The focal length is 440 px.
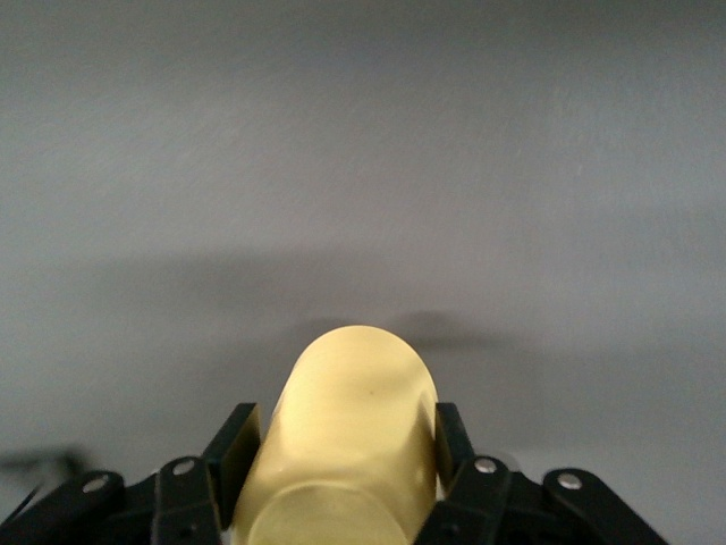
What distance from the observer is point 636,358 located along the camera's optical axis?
234 millimetres

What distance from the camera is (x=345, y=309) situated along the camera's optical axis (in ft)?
0.796

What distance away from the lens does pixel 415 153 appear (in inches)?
8.75

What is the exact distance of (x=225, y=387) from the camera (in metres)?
0.260

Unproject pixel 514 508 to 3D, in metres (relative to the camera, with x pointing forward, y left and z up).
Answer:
(0.101, -0.035, -0.054)

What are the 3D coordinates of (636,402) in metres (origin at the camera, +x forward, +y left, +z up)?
(0.239, -0.149, -0.071)

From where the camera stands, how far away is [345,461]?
0.116 metres

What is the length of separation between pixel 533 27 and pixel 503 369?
0.567 ft

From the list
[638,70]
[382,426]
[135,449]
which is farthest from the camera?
[135,449]

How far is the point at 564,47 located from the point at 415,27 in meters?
0.071

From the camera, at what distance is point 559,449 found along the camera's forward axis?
0.249 metres

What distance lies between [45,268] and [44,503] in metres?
0.198

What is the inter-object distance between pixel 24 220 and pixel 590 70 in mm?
313

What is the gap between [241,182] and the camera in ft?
0.765

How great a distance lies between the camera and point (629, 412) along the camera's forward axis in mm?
241

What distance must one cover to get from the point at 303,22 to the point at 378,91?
0.050 metres

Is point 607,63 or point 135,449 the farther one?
point 135,449

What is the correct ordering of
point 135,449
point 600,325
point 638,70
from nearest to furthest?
point 638,70 → point 600,325 → point 135,449

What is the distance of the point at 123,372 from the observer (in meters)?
0.264

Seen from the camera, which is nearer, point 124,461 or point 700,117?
point 700,117

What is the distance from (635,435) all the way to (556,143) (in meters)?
0.167

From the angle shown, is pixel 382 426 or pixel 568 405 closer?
pixel 382 426

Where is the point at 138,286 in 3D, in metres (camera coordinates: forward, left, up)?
(0.251, 0.131, -0.007)
